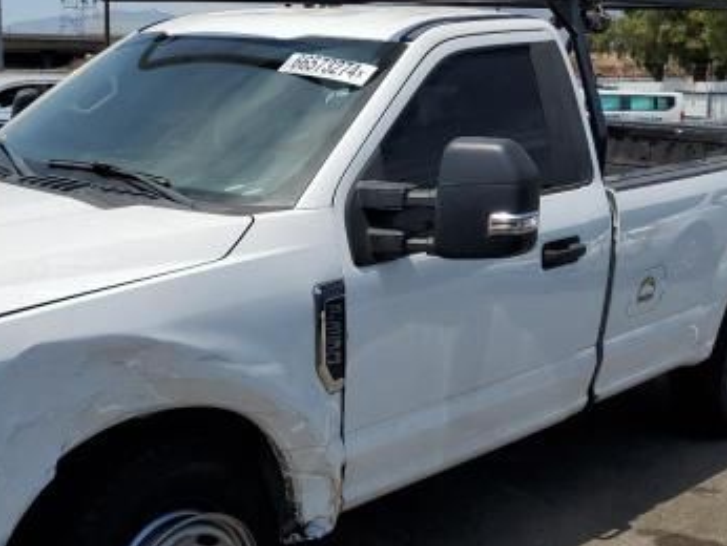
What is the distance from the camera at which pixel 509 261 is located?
409 centimetres

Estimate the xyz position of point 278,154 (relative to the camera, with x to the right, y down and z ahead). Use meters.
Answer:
(-0.26, -0.36, 3.63)

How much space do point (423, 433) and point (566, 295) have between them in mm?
867

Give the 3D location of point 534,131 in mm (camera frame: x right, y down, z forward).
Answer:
(611, -510, 4397)

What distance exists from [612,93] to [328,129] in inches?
721

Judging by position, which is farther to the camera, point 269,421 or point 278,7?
point 278,7

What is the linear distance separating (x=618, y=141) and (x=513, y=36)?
3.01 m

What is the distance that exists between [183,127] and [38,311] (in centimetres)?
123

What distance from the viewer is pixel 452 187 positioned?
3.30 m

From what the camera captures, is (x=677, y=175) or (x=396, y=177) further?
(x=677, y=175)

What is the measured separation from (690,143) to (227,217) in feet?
14.0

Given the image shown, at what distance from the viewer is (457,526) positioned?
190 inches

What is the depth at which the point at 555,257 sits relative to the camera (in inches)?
168

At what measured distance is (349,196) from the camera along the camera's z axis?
3.53 m

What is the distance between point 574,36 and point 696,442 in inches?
96.7

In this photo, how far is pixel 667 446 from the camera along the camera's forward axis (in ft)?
19.7

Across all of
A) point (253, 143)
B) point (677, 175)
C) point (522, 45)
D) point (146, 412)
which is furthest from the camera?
point (677, 175)

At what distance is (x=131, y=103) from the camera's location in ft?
13.5

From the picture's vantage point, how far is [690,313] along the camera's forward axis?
5333 mm

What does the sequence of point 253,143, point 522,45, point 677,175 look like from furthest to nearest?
point 677,175, point 522,45, point 253,143

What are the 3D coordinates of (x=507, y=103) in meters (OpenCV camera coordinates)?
(0.50, -0.60, 4.31)

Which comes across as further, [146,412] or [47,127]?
[47,127]

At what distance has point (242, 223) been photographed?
3335 millimetres
